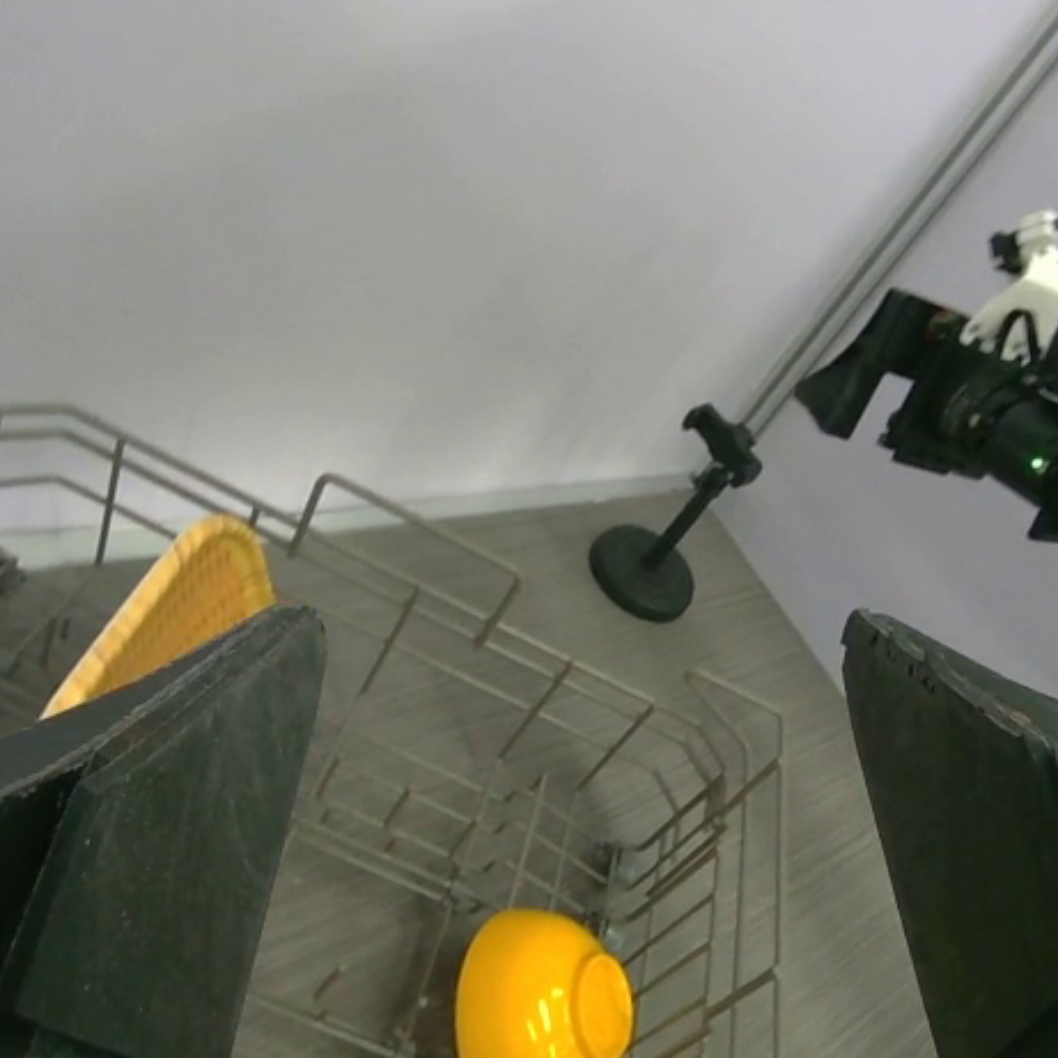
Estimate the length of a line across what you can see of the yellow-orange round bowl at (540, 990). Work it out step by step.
True size ≈ 9.1 cm
Edges: (460, 983), (627, 983)
Size in pixels = 627 − 460 = 167 px
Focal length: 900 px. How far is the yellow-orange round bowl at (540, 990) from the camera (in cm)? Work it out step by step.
Distance = focal length × true size / size in pixels = 900 × 9.1 / 167 = 49.0 cm
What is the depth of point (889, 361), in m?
0.559
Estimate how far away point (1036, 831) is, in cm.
8.4
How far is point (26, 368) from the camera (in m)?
0.537
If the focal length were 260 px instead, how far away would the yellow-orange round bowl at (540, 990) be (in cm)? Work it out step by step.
Distance = focal length × true size / size in pixels = 260 × 9.1 / 167 = 14.2 cm
